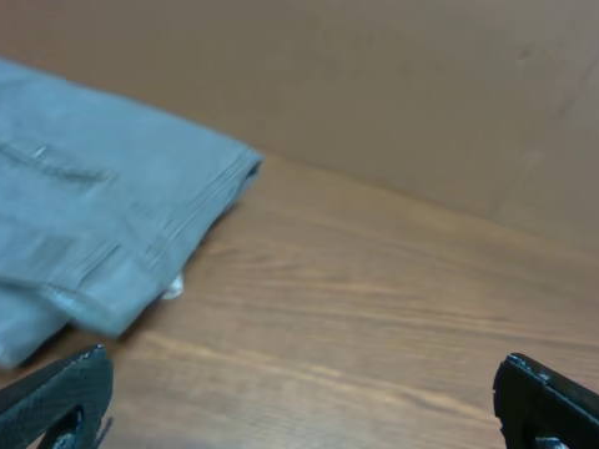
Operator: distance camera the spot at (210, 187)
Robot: Estimated at 33.7 centimetres.
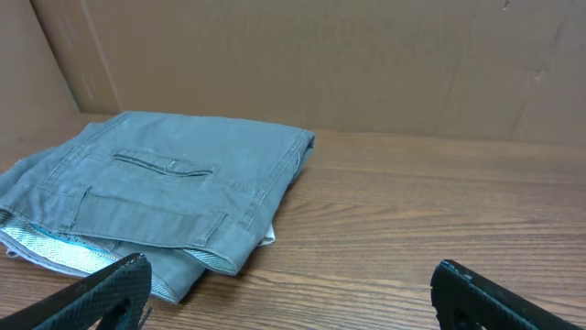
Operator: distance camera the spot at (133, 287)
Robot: Estimated at 8.5 centimetres.
